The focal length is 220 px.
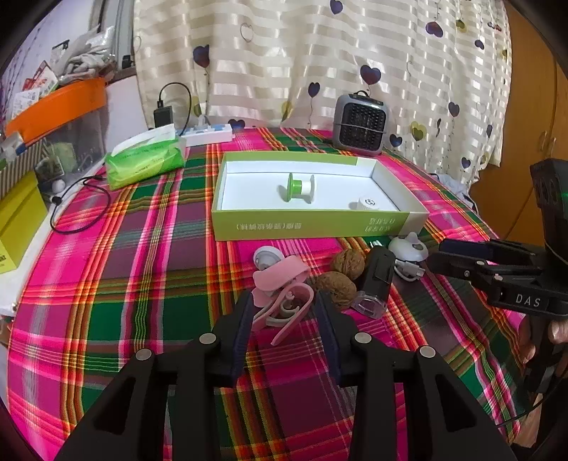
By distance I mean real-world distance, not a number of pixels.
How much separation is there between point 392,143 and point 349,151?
29.7 cm

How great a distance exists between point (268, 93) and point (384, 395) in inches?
23.10

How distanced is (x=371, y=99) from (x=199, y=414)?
20.11 inches

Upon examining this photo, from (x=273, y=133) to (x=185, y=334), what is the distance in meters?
0.49

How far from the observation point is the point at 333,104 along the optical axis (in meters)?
0.51

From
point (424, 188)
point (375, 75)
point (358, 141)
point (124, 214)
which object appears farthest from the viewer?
point (375, 75)

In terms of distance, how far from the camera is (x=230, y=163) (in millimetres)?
290

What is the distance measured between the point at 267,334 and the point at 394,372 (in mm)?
95

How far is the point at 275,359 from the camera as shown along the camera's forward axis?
12.7cm

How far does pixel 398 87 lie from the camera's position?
459 mm

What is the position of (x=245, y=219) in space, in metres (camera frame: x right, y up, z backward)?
(-0.033, 0.018, -0.185)

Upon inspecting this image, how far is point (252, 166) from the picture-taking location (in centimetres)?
29.8

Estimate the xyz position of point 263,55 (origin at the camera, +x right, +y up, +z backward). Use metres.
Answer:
(-0.049, 0.443, -0.379)

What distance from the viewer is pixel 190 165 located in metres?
0.33

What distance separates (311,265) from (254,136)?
395 millimetres

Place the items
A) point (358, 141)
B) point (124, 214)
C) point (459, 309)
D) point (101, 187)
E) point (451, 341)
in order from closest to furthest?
point (451, 341), point (459, 309), point (124, 214), point (101, 187), point (358, 141)

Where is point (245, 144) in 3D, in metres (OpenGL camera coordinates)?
(-0.080, 0.197, -0.414)

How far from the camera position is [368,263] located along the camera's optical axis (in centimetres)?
17.2

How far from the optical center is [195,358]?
0.214 ft

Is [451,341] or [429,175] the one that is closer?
[451,341]

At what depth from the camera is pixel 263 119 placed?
514mm

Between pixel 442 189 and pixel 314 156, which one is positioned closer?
pixel 314 156

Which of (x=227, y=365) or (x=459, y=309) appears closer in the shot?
(x=227, y=365)
